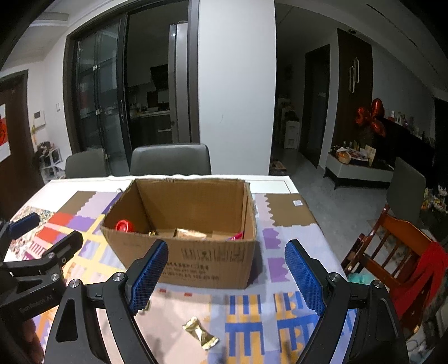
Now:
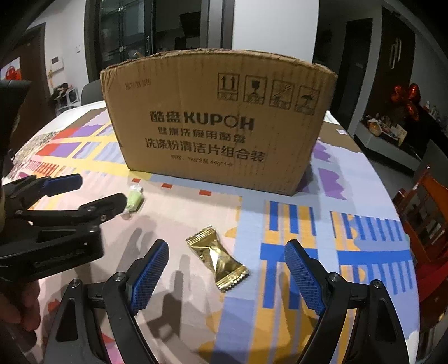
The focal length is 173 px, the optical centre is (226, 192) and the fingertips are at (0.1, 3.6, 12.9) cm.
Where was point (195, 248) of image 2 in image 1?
[187, 330]
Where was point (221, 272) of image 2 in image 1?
[203, 341]
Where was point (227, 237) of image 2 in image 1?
[205, 322]
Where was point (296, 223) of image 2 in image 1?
[247, 308]
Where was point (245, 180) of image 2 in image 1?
[211, 285]
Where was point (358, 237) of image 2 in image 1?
[296, 307]
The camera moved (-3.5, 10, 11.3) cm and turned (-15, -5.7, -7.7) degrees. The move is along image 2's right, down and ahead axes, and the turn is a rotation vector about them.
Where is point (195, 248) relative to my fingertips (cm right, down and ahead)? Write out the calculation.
Match in image 1: (187, 330)
Lens distortion: too large to triangulate
Depth ≈ 14.7 cm
Right of the camera ≈ -2.8 cm
Down from the camera ≈ 5.0 cm
From the fingertips = (right, down, depth) − fingertips = (-2.8, 5.0, 14.7) − (0.1, 3.6, 12.9) = (-2.9, 1.4, 1.8) cm
Between the fingers? maybe
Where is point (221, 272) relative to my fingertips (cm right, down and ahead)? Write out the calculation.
Match in image 1: (203, 341)
Lens distortion: too large to triangulate
Depth ≈ 13.2 cm
Right of the camera ≈ -0.5 cm
Down from the camera ≈ 6.5 cm
From the fingertips = (right, down, depth) − fingertips = (-0.5, 6.5, 13.2) − (0.1, 3.6, 12.9) = (-0.6, 2.9, 0.3) cm
Between the fingers? no
